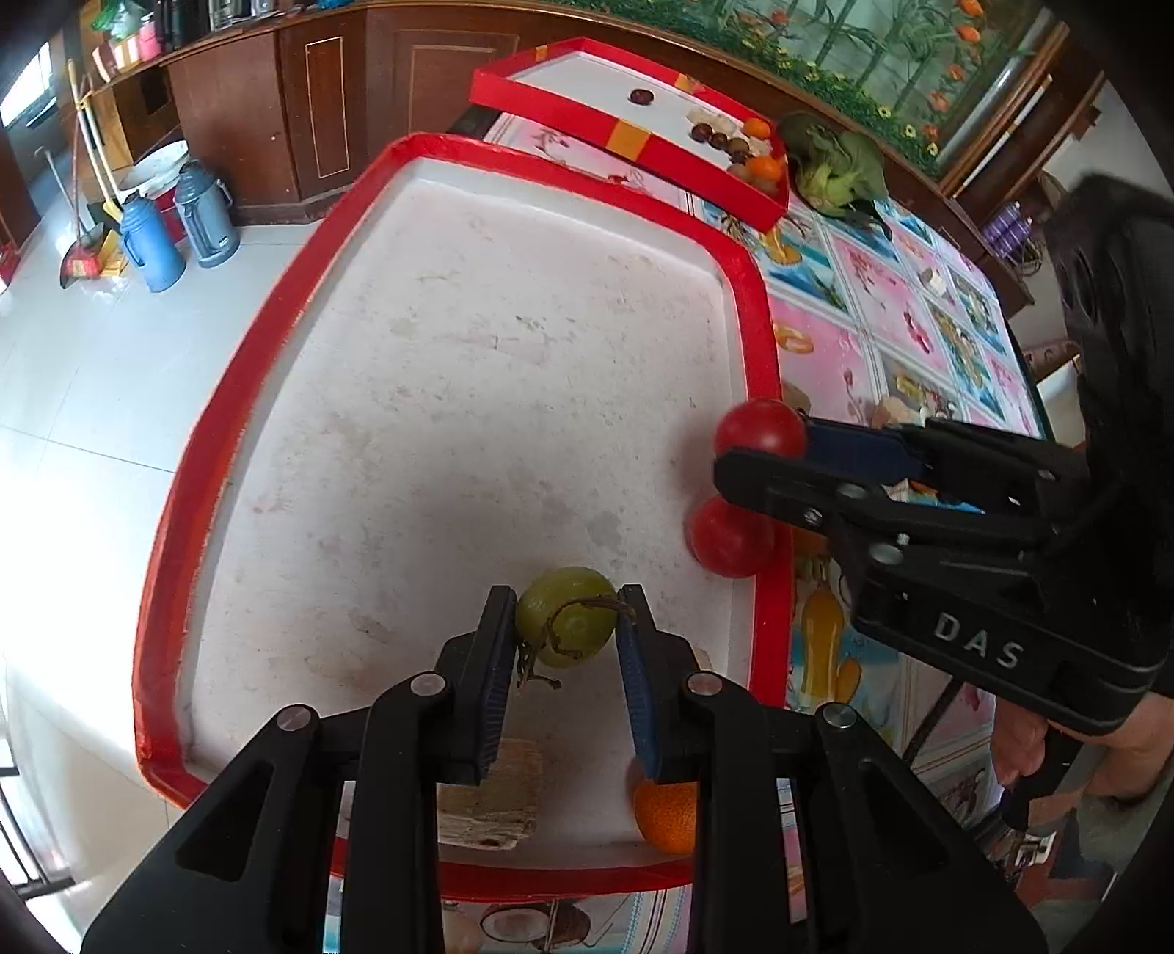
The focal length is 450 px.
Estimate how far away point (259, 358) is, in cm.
12.5
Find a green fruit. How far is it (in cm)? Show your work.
Location: (585, 630)
Opposite edges: (529, 647), (607, 580)
Size in the image = sqrt((607 - 529)^2 + (647 - 580)^2) = 103 px
Real size: about 2.6 cm
Depth = focal length * real size / size in the image = 450 * 2.6 / 103 = 11.4 cm
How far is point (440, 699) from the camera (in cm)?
7.1
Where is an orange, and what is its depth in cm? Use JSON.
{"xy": [666, 809], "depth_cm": 10.8}
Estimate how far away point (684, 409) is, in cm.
19.4
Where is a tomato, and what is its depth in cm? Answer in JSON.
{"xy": [731, 541], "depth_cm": 15.0}
